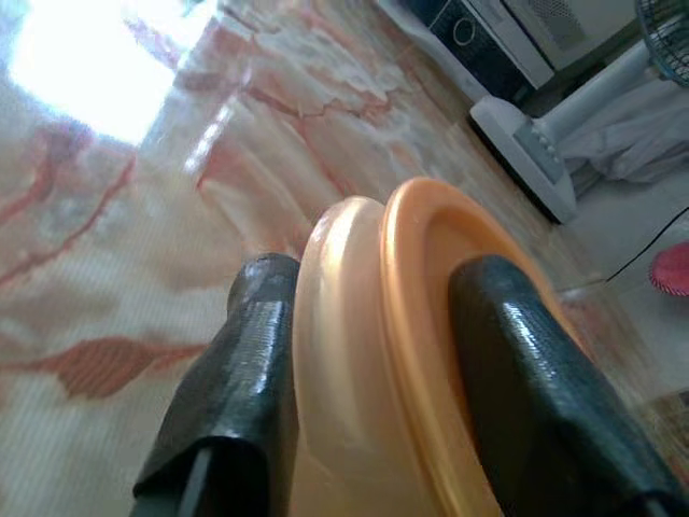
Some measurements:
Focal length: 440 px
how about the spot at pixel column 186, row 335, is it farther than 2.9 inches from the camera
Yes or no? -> Yes
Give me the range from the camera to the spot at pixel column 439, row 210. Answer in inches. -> 4.2
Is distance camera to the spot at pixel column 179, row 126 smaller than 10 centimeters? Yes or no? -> No
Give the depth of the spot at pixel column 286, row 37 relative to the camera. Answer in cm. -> 32.1
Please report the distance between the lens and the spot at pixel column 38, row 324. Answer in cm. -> 9.9
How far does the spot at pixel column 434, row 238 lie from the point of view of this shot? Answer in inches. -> 4.0
